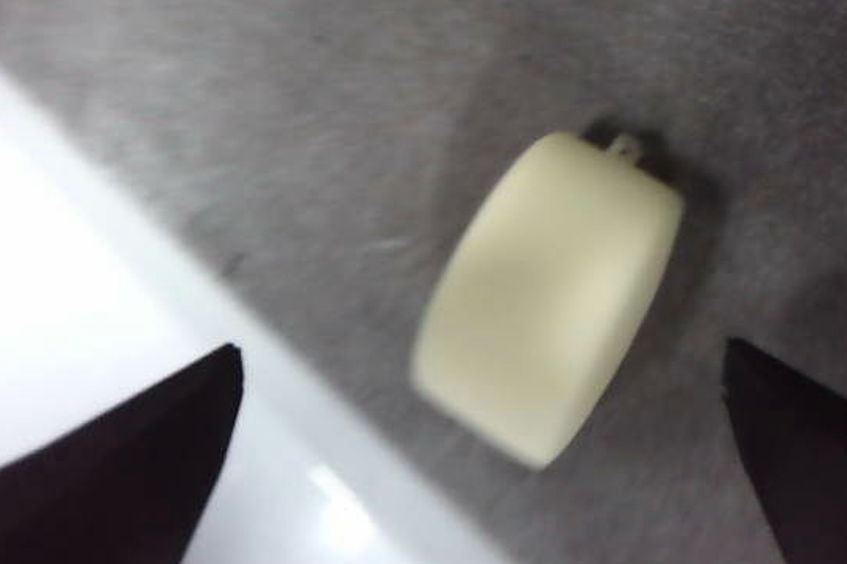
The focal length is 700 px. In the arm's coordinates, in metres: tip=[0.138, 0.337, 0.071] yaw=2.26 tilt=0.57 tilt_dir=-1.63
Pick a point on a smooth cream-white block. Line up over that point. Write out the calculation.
Smooth cream-white block: at (550, 280)
Spot straight below the gripper: (497, 360)
Error right in the picture ≈ 0.009 m
Error up in the picture ≈ 0.014 m
Picture right, in the arm's axes = (cos(yaw), sin(yaw)) = (cos(2.26), sin(2.26)) = (-0.636, 0.772)
Picture up, in the arm's axes = (-sin(yaw), cos(yaw)) = (-0.772, -0.636)
Move = error right × picture right + error up × picture up = 0.009 × (-0.636, 0.772) + 0.014 × (-0.772, -0.636) = (-0.017, -0.002) m
New position = tip + move = (0.138, 0.337) + (-0.017, -0.002) = (0.121, 0.335) m
Length of the move = √((-0.017)² + (-0.002)²) = 0.017 m
Lined up to begin with (within 0.02 m)? 0.017 < 0.02, so yes
